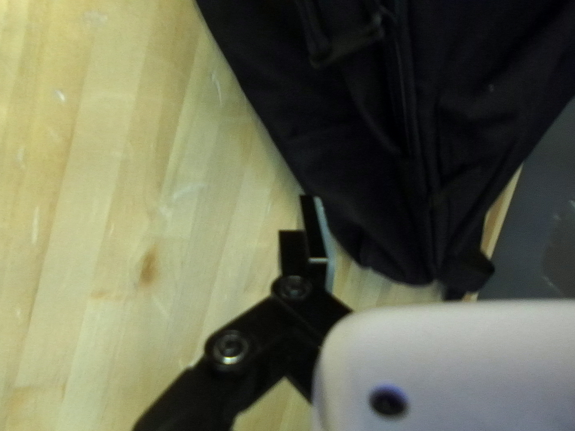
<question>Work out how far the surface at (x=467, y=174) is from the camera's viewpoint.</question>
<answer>Around 0.262 m.</answer>
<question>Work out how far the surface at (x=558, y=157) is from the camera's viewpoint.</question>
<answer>Around 0.664 m.</answer>
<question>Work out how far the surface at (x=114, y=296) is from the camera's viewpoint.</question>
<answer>Around 0.258 m.</answer>
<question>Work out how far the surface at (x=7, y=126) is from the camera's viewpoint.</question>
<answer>Around 0.202 m.</answer>
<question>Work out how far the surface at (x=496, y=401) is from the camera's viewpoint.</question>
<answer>Around 0.069 m.</answer>
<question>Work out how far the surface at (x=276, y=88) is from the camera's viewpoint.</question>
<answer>Around 0.262 m.</answer>
